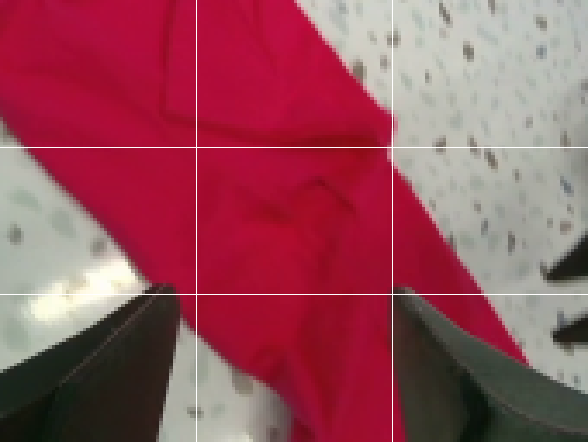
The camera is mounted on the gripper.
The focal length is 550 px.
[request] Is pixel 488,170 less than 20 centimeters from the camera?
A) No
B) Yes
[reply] A) No
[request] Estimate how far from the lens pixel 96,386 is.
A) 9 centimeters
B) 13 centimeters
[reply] A) 9 centimeters
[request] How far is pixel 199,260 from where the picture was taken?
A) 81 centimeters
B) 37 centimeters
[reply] B) 37 centimeters
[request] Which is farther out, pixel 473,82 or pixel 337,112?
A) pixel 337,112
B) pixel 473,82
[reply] B) pixel 473,82
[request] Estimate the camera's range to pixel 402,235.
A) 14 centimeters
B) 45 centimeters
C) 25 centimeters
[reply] B) 45 centimeters
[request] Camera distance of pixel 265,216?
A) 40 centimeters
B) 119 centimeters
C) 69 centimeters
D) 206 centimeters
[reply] A) 40 centimeters
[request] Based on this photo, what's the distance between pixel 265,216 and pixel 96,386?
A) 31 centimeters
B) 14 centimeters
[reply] A) 31 centimeters
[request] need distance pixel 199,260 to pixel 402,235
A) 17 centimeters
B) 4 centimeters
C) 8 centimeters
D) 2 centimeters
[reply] A) 17 centimeters
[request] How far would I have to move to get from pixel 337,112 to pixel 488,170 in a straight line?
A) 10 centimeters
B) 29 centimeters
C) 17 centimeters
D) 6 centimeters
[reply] C) 17 centimeters
